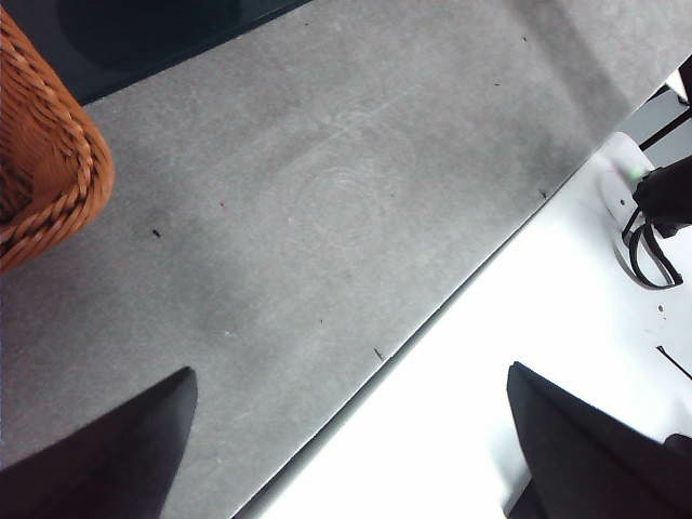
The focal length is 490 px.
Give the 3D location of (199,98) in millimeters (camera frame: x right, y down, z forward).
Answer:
(-100, -105, 320)

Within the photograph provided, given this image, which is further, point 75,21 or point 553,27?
point 553,27

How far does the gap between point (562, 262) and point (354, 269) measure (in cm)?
19.9

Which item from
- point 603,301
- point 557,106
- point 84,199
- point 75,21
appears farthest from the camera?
point 557,106

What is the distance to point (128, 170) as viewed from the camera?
11.37 inches

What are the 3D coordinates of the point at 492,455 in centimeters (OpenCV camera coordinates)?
(9.6, 13.6, 34.3)

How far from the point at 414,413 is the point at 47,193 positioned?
24.7cm

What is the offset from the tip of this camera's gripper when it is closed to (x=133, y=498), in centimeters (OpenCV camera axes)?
(-4.3, 1.6, -3.0)

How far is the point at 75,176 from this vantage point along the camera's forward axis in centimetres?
21.6

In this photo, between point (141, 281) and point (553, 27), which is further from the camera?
point (553, 27)

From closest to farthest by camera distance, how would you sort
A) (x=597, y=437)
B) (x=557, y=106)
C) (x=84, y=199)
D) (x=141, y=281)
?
(x=597, y=437) → (x=84, y=199) → (x=141, y=281) → (x=557, y=106)

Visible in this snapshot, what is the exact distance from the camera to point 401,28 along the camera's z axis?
1.358 feet

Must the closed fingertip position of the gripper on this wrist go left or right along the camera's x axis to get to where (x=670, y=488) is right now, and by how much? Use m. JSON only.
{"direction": "right", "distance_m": 0.044}

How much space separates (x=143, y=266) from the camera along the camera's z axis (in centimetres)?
27.8

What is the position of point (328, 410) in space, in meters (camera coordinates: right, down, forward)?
(-0.016, 0.092, 0.302)

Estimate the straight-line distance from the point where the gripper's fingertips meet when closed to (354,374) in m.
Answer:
0.20

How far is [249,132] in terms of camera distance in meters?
0.33

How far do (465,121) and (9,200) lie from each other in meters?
0.33

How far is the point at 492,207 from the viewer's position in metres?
0.40

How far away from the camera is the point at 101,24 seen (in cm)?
30.5

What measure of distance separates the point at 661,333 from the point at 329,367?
328 millimetres

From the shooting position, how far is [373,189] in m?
0.36

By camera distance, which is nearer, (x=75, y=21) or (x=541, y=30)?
(x=75, y=21)

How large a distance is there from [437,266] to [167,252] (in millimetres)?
188

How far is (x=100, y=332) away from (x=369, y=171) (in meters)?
0.20

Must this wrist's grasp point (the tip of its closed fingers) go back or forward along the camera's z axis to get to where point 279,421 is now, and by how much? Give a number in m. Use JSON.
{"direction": "forward", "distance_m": 0.165}

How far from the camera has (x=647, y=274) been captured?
1.526ft
